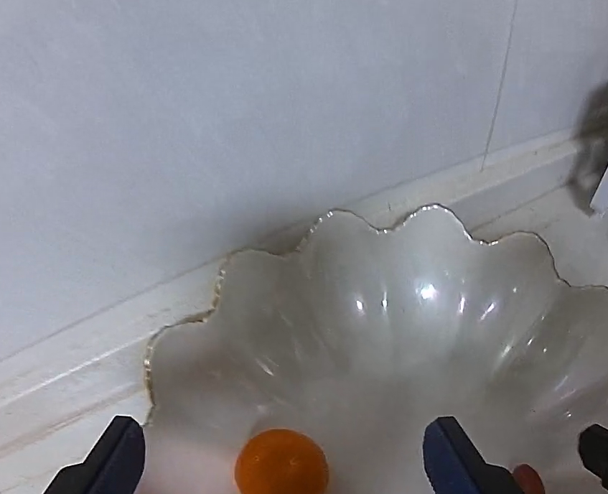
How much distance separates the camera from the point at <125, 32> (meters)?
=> about 0.146 m
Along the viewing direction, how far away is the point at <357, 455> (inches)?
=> about 8.7 in
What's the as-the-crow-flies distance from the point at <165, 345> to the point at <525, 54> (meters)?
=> about 0.299 m
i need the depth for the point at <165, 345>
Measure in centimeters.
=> about 20.2 cm
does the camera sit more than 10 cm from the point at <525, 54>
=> yes
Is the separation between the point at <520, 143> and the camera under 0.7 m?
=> yes
